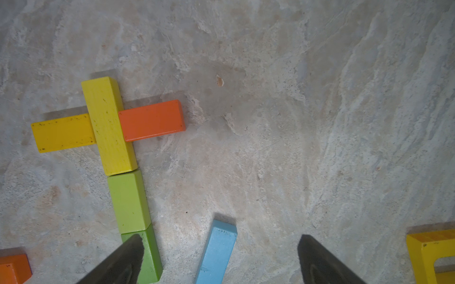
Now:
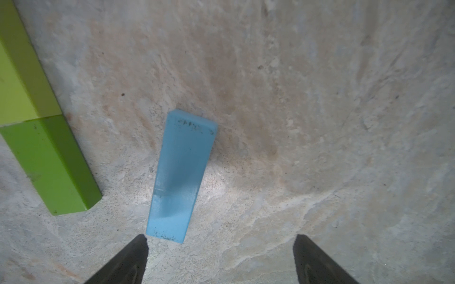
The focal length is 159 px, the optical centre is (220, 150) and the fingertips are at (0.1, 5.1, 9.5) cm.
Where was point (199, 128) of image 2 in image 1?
[228, 233]
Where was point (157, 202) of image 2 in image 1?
[202, 274]
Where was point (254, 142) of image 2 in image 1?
[256, 235]
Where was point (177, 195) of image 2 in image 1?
[214, 270]
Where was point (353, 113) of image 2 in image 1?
[306, 220]
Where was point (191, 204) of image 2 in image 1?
[222, 275]
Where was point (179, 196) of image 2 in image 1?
[216, 271]
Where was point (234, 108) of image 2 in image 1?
[245, 218]
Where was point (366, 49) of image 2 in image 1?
[306, 192]
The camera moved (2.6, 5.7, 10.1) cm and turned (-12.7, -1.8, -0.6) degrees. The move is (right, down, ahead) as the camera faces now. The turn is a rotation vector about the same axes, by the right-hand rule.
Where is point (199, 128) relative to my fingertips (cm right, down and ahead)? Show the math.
In image 1: (228, 233)
Lens distortion: small, but non-square pixels can throw off triangulation
Estimated depth: about 8.9 cm
Right of the camera = (x - centre x) * depth / focal length = (199 - 220) * 8.9 / 159 = -1.2 cm
Down from the camera = (y - centre y) * depth / focal length = (128 - 150) * 8.9 / 159 = -1.2 cm
From the fingertips = (right, down, depth) - fingertips = (-1.2, -1.2, 8.9) - (0.1, 5.1, 9.5) = (-1.3, -6.3, -0.6) cm
Between the fingers? no
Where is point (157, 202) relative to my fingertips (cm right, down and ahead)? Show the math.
In image 1: (202, 274)
Lens distortion: small
Without the rotation = (202, 274) rotated by (12.7, 1.8, 0.6) degrees = (208, 225)
Parallax in x = 208 - 157 = 51 px
Pixels from centre = 208 - 220 = -12 px
Depth = (focal length * move right - pixels from centre * move ahead) / parallax = (159 * 2.6 - (-12) * 10.1) / 51 = (413.4 - (-121.2)) / 51 = 534.6 / 51 = 10.5 cm
Right of the camera: about -4.2 cm
Down from the camera: about 3.2 cm
From the fingertips = (right, down, depth) - fingertips = (-4.2, 3.2, 10.5) - (0.1, 5.1, 9.5) = (-4.3, -1.9, 1.0) cm
Between the fingers? no
